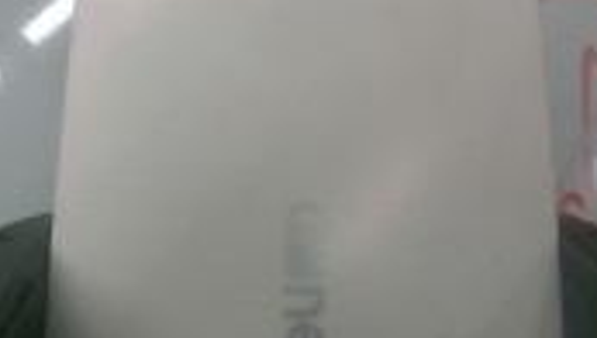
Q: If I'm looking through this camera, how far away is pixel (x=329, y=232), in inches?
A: 3.4in
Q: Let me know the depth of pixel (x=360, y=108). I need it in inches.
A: 3.6in
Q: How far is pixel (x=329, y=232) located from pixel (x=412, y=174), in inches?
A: 0.5in
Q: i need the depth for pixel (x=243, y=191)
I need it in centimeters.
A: 8.7cm
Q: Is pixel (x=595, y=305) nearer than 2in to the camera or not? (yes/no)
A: no
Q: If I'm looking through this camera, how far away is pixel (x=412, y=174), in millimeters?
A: 90mm
